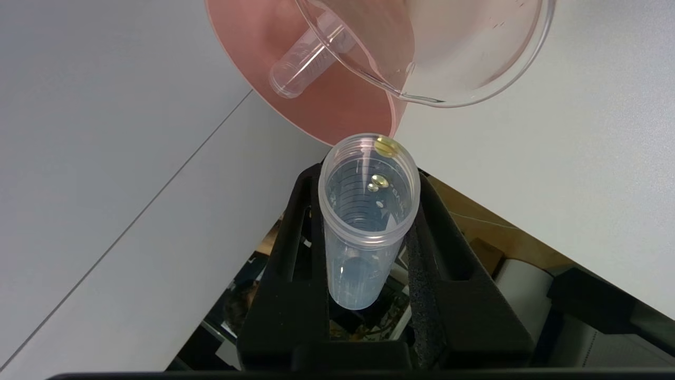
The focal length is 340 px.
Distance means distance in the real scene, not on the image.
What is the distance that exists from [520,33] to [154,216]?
0.401 m

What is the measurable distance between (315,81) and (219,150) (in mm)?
207

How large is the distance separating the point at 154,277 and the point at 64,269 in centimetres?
14.8

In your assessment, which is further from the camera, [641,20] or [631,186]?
[631,186]

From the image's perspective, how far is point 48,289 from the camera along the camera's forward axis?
328 mm

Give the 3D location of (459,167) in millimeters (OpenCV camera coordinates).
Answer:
(129, -21, 350)

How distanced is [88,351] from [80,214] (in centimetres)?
25.3

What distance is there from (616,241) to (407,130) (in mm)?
210

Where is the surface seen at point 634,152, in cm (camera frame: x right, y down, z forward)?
(19.0, -2.2, 21.3)

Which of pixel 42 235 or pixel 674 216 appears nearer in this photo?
pixel 674 216

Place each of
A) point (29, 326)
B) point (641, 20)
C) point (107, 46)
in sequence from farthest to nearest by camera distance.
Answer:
point (29, 326), point (107, 46), point (641, 20)

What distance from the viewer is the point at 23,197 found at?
25.6 centimetres

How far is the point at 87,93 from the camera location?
0.830 feet

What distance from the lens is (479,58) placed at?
0.226 m

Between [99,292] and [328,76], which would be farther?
[99,292]

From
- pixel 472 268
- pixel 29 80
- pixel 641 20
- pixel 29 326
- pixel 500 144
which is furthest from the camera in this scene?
pixel 29 326

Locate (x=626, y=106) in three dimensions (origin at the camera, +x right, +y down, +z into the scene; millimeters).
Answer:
(167, -46, 192)

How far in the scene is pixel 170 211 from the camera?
42.4 cm

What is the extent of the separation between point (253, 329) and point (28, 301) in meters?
0.377

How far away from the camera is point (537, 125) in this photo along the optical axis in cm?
24.3

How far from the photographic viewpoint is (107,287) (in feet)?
1.316

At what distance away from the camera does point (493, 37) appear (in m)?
0.207

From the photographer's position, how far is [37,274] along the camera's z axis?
30.8cm
